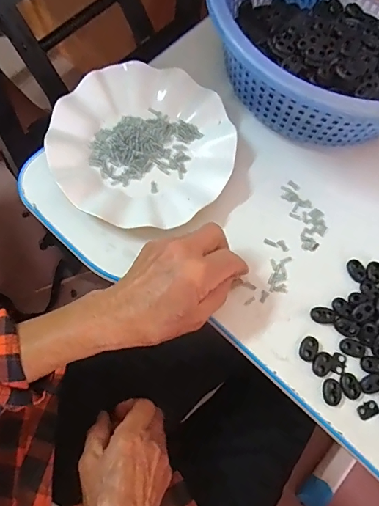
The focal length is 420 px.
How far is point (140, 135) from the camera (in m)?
0.413
